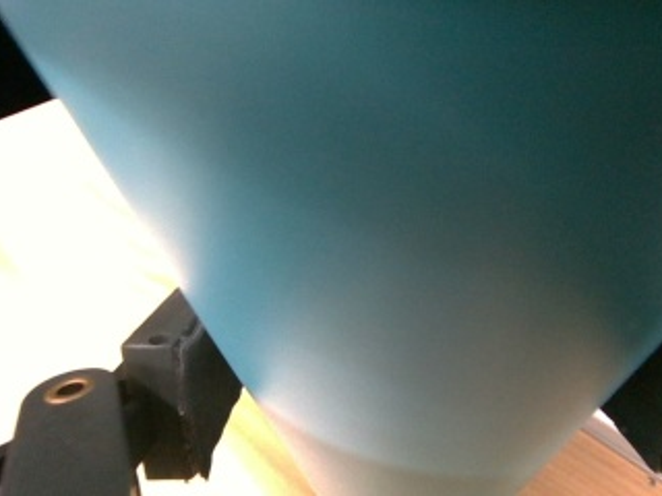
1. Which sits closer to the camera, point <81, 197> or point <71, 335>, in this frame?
point <71, 335>
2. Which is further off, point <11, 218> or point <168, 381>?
Point <11, 218> is more distant.
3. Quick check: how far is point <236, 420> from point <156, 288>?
Somewhere around 3.6 inches.
